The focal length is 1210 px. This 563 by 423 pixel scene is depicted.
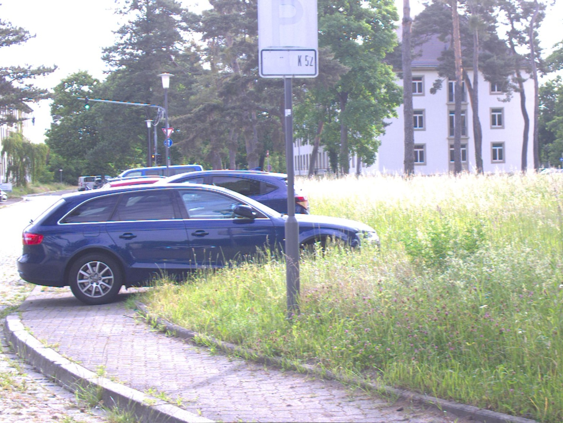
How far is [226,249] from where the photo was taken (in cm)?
1482

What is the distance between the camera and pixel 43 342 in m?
11.1

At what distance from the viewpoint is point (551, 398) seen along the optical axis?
6.96m

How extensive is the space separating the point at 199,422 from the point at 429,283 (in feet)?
7.78

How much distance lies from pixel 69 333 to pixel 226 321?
6.20 ft

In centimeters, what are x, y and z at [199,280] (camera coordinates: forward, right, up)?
(1386, -94, -78)

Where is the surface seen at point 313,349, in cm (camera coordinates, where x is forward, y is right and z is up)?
(908, 24, -103)

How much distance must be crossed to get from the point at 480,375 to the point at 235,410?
62.1 inches

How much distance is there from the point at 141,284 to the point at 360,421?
7695mm

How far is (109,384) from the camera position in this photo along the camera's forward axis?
847cm

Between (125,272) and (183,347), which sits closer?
(183,347)

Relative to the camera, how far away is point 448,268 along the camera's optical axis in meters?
10.3

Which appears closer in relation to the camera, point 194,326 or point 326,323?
point 326,323

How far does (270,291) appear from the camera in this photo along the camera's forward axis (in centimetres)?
1126

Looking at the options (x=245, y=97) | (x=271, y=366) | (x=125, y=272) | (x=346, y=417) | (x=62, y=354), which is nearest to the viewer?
(x=346, y=417)

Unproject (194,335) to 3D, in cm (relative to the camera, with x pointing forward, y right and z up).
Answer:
(1076, -78, -109)

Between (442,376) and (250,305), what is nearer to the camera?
(442,376)

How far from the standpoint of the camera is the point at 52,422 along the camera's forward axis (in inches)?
310

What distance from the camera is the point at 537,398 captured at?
6.99 meters

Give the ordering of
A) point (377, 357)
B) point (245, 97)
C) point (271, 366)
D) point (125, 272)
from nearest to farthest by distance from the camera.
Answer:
point (377, 357) < point (271, 366) < point (125, 272) < point (245, 97)

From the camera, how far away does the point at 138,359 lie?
9916mm

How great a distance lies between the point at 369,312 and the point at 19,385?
2790mm

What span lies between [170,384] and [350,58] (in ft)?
216
